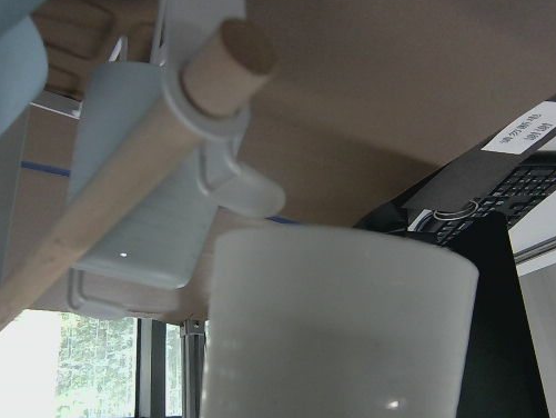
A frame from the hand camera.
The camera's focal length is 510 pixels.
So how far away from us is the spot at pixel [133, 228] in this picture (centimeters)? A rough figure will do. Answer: Its depth is about 19cm.
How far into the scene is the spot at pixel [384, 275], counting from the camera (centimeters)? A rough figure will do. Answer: Roughly 11cm from the viewpoint.
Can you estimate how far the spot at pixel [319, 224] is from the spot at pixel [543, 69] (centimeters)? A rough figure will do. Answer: 27cm or so.
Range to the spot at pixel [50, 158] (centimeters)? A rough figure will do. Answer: It's 41cm away.
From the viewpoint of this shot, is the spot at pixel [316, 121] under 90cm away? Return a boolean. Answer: True
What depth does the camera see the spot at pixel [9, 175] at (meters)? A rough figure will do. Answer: Close to 0.29m.
